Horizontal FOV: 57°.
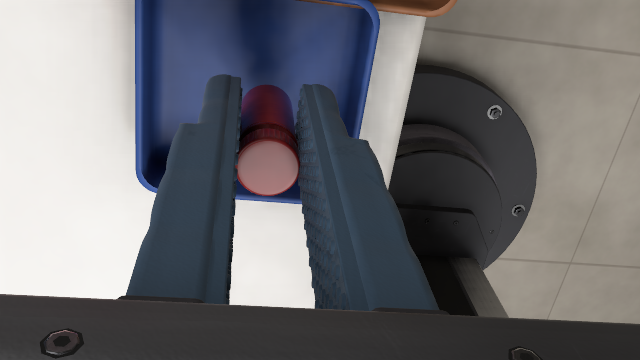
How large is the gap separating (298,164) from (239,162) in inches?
0.72

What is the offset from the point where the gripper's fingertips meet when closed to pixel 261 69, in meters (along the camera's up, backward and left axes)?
(0.021, -0.032, 0.006)

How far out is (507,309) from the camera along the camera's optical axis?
128.8 centimetres

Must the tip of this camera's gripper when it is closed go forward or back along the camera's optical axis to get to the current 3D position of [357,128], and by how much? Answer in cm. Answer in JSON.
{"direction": "forward", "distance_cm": 2.3}

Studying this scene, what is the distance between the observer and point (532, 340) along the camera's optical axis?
0.08m

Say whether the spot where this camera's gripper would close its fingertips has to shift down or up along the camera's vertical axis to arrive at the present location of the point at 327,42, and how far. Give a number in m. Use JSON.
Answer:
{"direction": "up", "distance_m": 0.031}

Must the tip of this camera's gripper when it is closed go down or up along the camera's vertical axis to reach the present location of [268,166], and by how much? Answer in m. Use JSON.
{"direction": "down", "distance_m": 0.020}

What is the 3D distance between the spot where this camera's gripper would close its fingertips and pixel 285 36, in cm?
4.3

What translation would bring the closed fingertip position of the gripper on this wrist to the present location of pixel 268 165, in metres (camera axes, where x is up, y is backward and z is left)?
(-0.019, 0.023, -0.002)

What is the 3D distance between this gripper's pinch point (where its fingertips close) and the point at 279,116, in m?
0.009

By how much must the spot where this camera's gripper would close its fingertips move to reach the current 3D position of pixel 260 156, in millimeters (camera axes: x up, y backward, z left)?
(-17, 24, 0)

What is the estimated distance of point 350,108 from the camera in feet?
0.78

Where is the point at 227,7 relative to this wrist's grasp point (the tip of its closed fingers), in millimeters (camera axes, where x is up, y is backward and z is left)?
(42, -19, 17)

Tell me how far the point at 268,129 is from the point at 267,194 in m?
0.02

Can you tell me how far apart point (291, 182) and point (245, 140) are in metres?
0.02

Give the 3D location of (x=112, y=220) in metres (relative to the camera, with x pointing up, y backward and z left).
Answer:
(-0.019, -0.268, 0.095)

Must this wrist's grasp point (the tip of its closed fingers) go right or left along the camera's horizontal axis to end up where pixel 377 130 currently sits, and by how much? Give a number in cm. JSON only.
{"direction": "right", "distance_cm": 4.4}

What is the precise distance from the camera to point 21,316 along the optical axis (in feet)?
0.23

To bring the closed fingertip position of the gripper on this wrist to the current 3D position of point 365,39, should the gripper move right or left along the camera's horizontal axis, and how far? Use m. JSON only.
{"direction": "right", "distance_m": 0.035}

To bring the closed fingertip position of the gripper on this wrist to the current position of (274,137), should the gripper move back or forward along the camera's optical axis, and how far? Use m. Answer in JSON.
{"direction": "back", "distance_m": 0.026}
